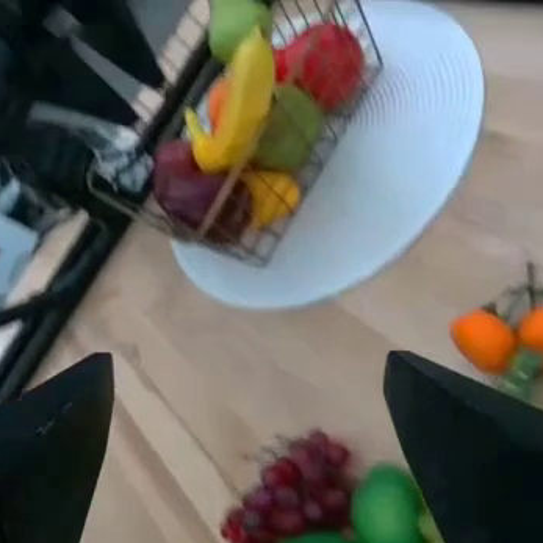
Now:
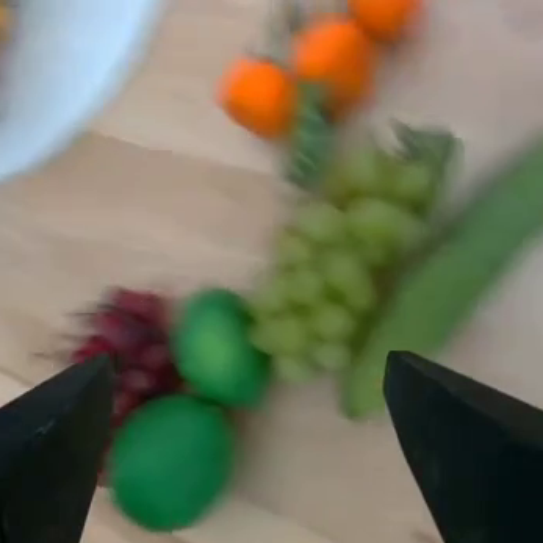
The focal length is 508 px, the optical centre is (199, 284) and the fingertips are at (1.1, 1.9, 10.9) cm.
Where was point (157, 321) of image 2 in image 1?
[343, 470]
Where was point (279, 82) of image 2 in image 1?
[506, 339]
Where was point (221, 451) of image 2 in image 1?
out of view
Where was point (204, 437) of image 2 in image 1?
out of view
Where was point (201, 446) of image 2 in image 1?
out of view
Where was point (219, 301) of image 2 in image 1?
[399, 480]
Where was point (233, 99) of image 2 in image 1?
[462, 337]
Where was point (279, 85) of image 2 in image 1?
[505, 341]
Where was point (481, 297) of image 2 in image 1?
out of view
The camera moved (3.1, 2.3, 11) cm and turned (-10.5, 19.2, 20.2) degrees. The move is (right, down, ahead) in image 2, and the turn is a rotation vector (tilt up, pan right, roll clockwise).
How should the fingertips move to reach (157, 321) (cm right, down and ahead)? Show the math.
In image 1: (343, 470)
Lens distortion: too large to triangulate
Estimated depth ≈ 30.8 cm
Right of the camera = (x - centre x) × depth / focal length = (157 - 199) × 30.8 / 508 = -2.5 cm
Down from the camera = (y - centre y) × depth / focal length = (321 - 284) × 30.8 / 508 = 2.2 cm
From the fingertips = (right, down, depth) - fingertips = (-2.5, 2.2, 30.8) - (1.1, 1.9, 10.9) = (-3.6, 0.3, 19.9) cm
Would closing now pinch that exact spot? no
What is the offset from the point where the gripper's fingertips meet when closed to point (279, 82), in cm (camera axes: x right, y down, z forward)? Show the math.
In image 1: (506, 339)
Lens distortion: small
Corrected for the turn = (506, 339) rotated by (10.5, -19.2, -20.2) degrees = (296, 176)
Disparity in y = 176 - 82 = 94 px
Pixels from centre = 176 - 284 = -108 px
Depth = (focal length × move down - pixels from centre × move ahead) / disparity = (508 × 2.3 - (-108) × 11) / 94 = (1168.4 - (-1188)) / 94 = 2356.4 / 94 = 25.1 cm
Right of the camera = (x - centre x) × depth / focal length = (279 - 199) × 25.1 / 508 = 4.0 cm
Down from the camera = (y - centre y) × depth / focal length = (82 - 284) × 25.1 / 508 = -10.0 cm
From the fingertips = (right, down, depth) - fingertips = (4.0, -10.0, 25.1) - (1.1, 1.9, 10.9) = (2.9, -11.9, 14.2) cm
Would closing now pinch that exact spot? no
